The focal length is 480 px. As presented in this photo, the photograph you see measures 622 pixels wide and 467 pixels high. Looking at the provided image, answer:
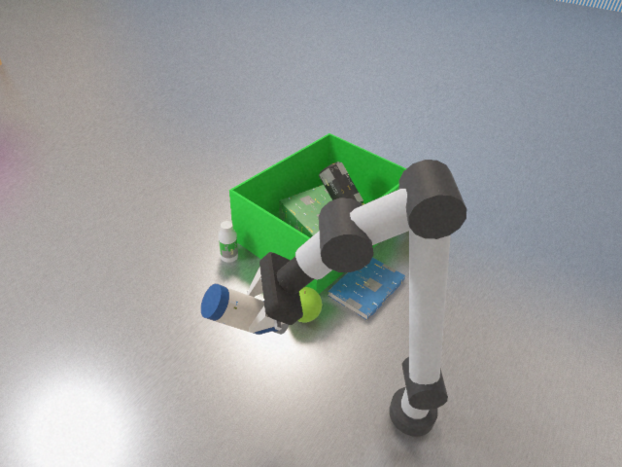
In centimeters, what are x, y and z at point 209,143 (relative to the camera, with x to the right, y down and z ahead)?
(-36.1, -31.9, 168.5)

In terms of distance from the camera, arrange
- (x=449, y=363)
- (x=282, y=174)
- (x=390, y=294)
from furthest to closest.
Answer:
(x=282, y=174) > (x=390, y=294) > (x=449, y=363)

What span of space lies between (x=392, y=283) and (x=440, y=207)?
0.656 meters

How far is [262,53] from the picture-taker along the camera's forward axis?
91.39 inches

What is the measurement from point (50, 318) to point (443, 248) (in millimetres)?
917

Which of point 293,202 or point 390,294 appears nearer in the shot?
point 390,294

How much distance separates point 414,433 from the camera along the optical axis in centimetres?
91.2

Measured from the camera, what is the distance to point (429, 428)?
2.987 feet

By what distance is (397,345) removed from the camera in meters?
1.078

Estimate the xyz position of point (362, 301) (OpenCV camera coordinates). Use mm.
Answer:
(122, 161, 1148)

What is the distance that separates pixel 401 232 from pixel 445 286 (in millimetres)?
136

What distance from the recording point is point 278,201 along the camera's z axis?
4.551 ft

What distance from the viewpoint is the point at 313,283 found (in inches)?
45.29

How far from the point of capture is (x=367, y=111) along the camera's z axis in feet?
6.281

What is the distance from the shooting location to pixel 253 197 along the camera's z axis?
4.216 feet

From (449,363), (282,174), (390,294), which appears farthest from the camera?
(282,174)

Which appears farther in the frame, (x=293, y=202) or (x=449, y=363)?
(x=293, y=202)

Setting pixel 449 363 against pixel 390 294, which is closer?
pixel 449 363

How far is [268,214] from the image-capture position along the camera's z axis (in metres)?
1.135

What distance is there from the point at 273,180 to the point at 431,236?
30.91 inches

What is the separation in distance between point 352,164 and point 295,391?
2.328 ft

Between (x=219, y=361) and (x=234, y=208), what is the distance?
15.60 inches

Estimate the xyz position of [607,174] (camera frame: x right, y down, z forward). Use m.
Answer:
(0.992, -0.197, 1.641)
